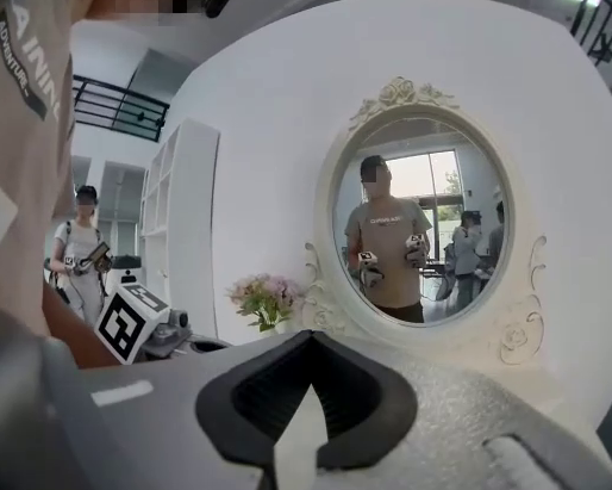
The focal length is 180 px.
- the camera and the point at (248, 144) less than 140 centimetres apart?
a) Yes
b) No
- a
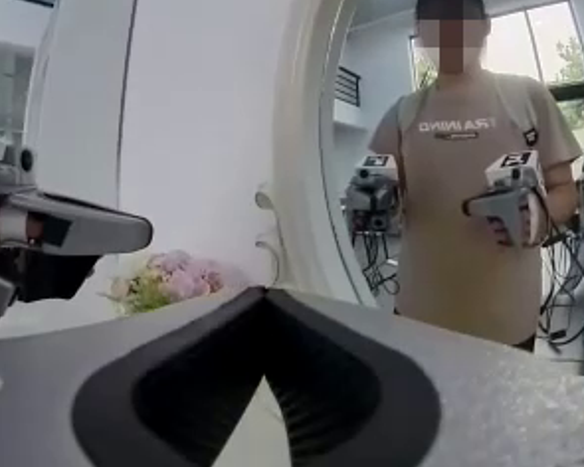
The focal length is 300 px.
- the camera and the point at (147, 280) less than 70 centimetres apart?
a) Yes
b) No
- a
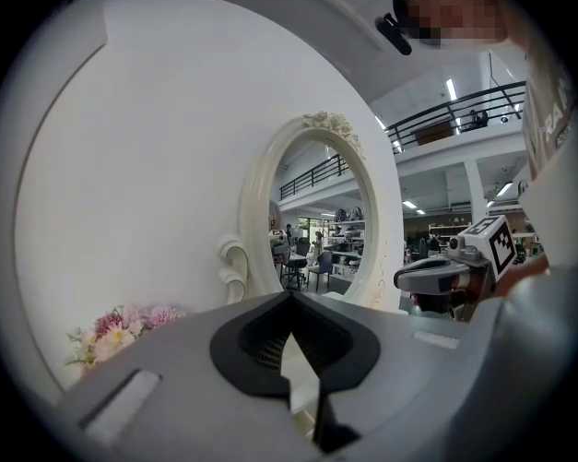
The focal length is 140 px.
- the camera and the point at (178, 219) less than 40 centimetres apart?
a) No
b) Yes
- b
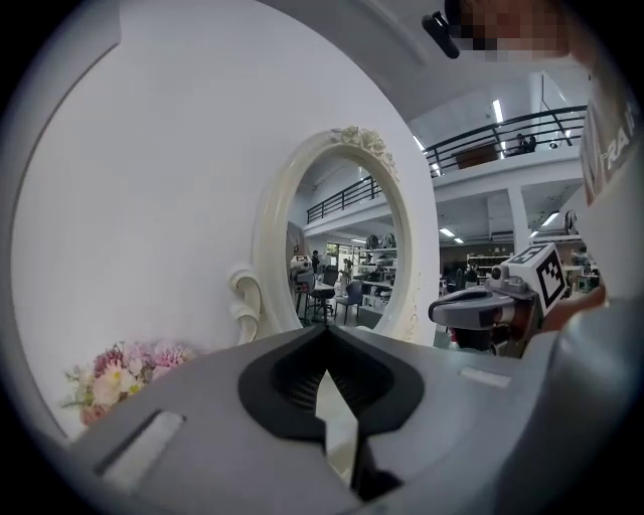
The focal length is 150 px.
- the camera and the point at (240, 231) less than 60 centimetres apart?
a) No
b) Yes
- b
